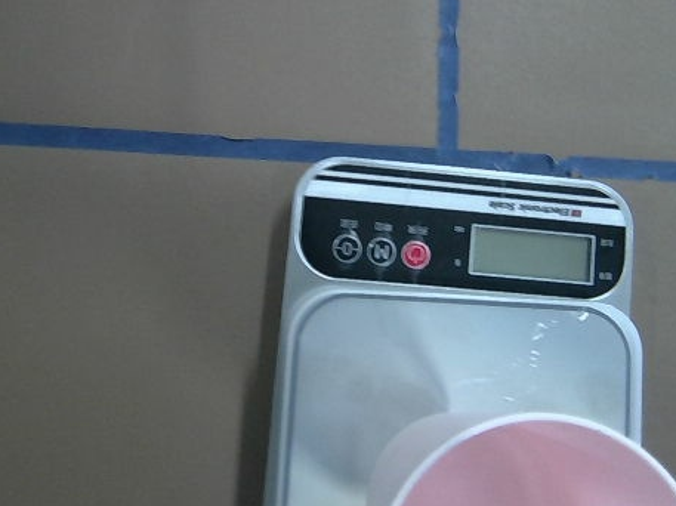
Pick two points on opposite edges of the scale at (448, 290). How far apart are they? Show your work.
True size ≈ 14.8 cm
Edge pixels: (278, 360), (641, 392)
Size in pixels = √((641 − 278)² + (392 − 360)²) = 364 px
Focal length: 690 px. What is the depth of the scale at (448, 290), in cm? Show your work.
Depth = focal length × true size ÷ size in pixels = 690 × 14.8 ÷ 364 = 28.1 cm
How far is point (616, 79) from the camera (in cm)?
32.9
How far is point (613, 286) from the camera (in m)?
0.299
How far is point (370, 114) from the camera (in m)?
0.315
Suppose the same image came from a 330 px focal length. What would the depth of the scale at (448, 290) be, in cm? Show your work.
Depth = focal length × true size ÷ size in pixels = 330 × 14.8 ÷ 364 = 13.4 cm
